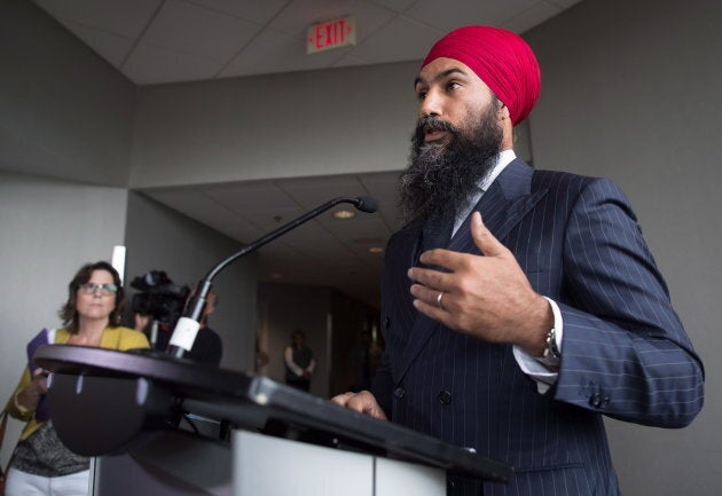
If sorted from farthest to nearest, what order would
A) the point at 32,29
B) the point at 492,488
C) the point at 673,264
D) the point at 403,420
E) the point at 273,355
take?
1. the point at 273,355
2. the point at 32,29
3. the point at 673,264
4. the point at 403,420
5. the point at 492,488

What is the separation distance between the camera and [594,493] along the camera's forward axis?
0.74 meters

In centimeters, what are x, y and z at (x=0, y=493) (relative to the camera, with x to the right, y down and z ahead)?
(-136, 93, 215)

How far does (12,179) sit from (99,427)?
463cm

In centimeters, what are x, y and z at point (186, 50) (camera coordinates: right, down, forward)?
(-123, -139, 399)

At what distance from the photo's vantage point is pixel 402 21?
3.59 m

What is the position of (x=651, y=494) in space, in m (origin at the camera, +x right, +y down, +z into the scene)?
(1.49, 1.27, 2.91)

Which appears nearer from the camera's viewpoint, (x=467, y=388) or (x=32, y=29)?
(x=467, y=388)

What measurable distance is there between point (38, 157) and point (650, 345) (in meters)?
4.22

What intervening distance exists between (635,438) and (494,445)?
269 cm

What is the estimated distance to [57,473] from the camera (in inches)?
72.4

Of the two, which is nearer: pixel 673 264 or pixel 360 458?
pixel 360 458

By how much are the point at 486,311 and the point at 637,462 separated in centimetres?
294

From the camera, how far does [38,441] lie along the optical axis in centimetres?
188

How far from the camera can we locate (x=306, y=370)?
876 cm

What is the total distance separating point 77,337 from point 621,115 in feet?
10.1

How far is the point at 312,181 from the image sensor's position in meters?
4.44

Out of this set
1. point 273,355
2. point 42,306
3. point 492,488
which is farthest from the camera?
point 273,355

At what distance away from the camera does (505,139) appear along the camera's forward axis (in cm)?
115

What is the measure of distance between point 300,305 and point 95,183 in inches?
251

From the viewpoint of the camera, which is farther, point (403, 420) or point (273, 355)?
point (273, 355)

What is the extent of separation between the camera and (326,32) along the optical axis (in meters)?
3.60

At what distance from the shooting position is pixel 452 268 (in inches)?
24.0
